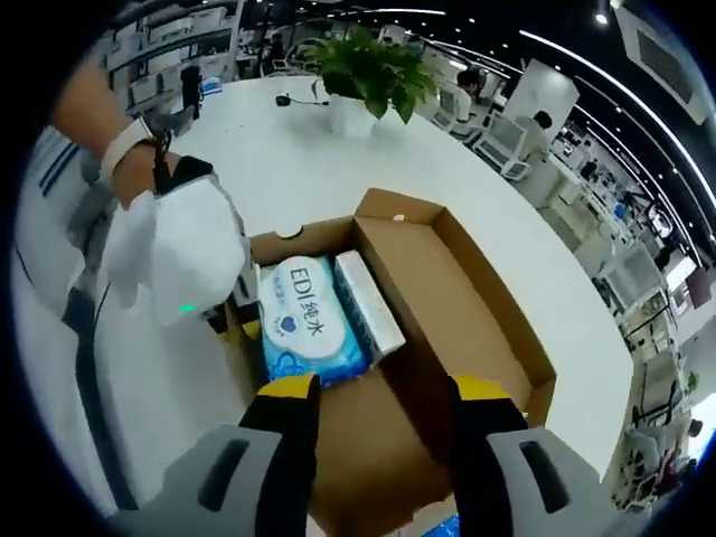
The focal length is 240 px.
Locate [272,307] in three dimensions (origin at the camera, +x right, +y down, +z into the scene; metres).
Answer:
(-0.096, 0.033, 0.208)

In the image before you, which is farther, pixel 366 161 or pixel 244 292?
pixel 366 161

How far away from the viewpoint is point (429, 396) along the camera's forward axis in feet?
0.677

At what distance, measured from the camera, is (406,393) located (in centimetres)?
23.9

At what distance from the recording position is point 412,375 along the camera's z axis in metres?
0.224

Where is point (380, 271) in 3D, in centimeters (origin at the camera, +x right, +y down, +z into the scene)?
(0.7, -0.2, 24.0)

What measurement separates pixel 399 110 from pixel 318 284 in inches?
20.65

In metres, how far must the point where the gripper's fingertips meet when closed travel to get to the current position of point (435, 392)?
0.102

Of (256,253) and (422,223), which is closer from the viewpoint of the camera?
(256,253)

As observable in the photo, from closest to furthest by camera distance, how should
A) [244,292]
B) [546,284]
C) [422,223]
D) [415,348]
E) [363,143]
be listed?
[244,292], [415,348], [422,223], [546,284], [363,143]

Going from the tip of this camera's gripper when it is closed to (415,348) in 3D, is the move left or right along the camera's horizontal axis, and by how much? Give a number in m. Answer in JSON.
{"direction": "right", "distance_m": 0.028}

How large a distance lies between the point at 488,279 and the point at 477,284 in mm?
19

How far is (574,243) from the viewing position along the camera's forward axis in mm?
2525

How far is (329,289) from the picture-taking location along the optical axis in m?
0.239

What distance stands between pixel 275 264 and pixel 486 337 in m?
0.258

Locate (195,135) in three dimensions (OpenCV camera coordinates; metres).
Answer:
(-0.532, -0.408, 0.463)

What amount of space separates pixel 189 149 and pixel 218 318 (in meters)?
0.556

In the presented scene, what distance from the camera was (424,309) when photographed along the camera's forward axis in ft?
0.728

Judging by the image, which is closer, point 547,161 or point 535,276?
point 535,276

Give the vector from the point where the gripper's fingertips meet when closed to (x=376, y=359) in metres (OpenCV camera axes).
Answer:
(-0.009, 0.031, 0.097)

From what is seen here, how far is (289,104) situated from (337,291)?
0.839 metres

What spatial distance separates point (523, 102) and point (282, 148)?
5214 mm

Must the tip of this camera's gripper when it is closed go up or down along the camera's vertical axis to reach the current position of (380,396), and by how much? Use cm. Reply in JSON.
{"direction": "down", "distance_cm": 8.4}

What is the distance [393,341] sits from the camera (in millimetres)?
217

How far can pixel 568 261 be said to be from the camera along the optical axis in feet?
1.854

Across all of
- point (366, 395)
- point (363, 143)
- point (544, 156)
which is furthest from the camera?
point (544, 156)

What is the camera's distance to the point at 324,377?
0.199m
